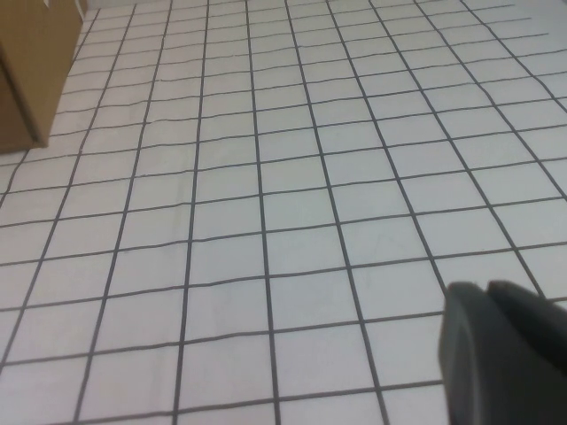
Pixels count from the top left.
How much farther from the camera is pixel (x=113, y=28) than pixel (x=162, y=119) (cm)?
17.6 centimetres more distance.
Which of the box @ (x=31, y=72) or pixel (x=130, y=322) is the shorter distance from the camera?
Pixel (x=130, y=322), I think.
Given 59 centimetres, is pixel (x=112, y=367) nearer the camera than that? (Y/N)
Y.
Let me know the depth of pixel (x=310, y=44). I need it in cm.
Pixel (x=310, y=44) sits about 55.0 centimetres away.
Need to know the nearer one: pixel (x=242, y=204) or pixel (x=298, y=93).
Pixel (x=242, y=204) is the nearer one.
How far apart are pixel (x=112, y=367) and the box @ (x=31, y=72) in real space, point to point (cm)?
Best guess: 28.7 centimetres.
